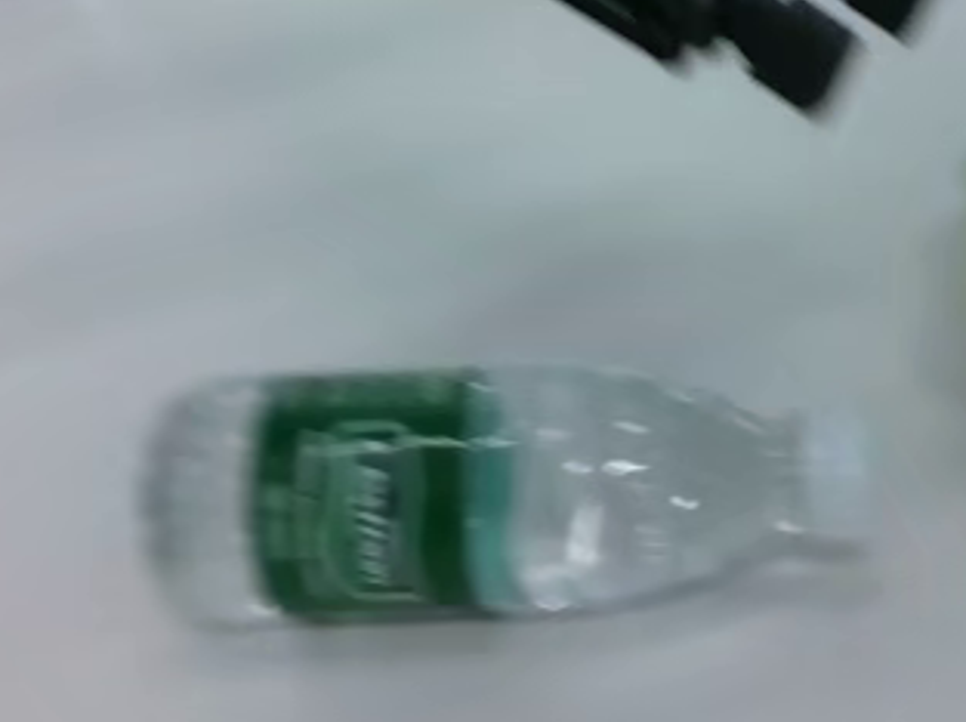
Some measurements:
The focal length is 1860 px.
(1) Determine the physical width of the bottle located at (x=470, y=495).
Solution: Around 2.3 in.
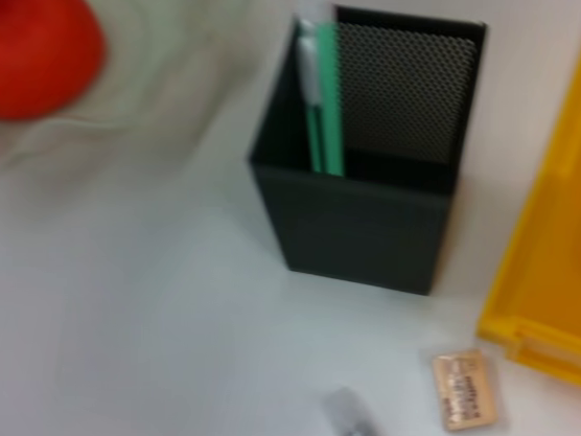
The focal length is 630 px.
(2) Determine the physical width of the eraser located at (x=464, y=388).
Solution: Around 0.9 in.
